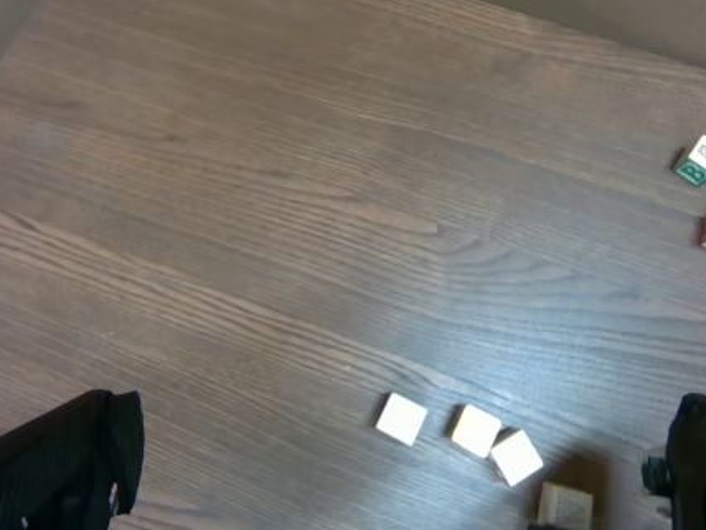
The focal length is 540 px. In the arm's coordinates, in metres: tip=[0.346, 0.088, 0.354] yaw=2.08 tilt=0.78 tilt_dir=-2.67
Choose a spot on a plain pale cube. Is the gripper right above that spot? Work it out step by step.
Plain pale cube: at (404, 413)
Spot straight below the gripper: (365, 415)
Error right in the image ≈ 0.030 m
Error up in the image ≈ 0.002 m
Image right, in the arm's axes = (cos(yaw), sin(yaw)) = (cos(2.08), sin(2.08)) = (-0.487, 0.873)
Image up, in the arm's axes = (-sin(yaw), cos(yaw)) = (-0.873, -0.487)
Move = error right × image right + error up × image up = 0.030 × (-0.487, 0.873) + 0.002 × (-0.873, -0.487) = (-0.016, 0.025) m
New position = tip + move = (0.346, 0.088) + (-0.016, 0.025) = (0.330, 0.113) m
Length of the move = √((-0.016)² + 0.025²) = 0.030 m
Lined up (within 0.02 m)? 0.030 ≥ 0.02, so no
